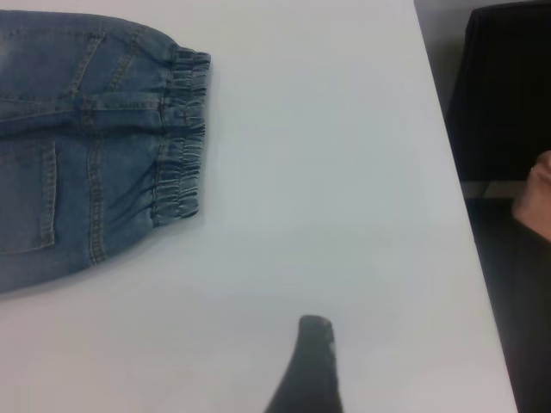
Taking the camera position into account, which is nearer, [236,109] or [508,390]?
[508,390]

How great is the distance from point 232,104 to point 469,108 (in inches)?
16.74

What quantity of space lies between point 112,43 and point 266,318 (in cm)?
36.7

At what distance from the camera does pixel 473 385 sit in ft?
1.250

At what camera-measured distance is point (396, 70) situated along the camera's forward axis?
0.567 m

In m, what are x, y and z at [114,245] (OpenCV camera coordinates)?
(-0.133, 0.030, 0.448)

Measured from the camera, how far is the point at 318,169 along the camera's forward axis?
1.618 feet

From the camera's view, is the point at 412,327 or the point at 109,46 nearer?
the point at 412,327

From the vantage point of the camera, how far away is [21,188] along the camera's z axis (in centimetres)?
48.7

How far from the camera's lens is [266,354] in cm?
39.7

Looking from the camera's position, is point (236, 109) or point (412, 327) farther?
point (236, 109)

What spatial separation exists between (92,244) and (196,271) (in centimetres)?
9.4

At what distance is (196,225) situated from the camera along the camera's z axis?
1.513 feet

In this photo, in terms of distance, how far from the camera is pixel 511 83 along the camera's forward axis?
74.5cm

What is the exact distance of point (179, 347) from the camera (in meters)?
0.401

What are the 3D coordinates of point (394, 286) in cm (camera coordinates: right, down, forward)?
(10.0, 6.1, 42.5)

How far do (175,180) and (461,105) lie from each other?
512 mm

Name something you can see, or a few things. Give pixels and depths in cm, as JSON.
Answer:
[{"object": "waistband", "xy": [179, 138], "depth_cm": 50.9}]
